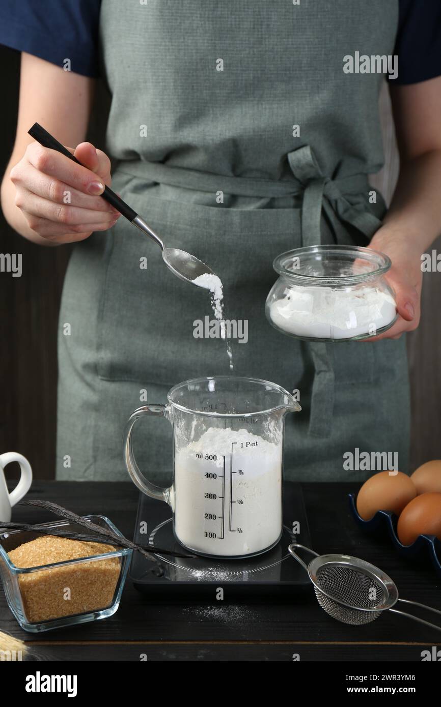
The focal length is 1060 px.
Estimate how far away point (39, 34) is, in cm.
113.2
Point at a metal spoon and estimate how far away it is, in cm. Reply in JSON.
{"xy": [169, 255], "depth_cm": 101.6}
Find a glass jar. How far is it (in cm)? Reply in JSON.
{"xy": [332, 293], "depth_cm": 96.1}
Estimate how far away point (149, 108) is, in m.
1.12
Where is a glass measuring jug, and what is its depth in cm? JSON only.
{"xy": [221, 464], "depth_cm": 88.2}
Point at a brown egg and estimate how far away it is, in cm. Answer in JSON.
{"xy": [385, 493], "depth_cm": 96.3}
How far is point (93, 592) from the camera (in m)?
0.84
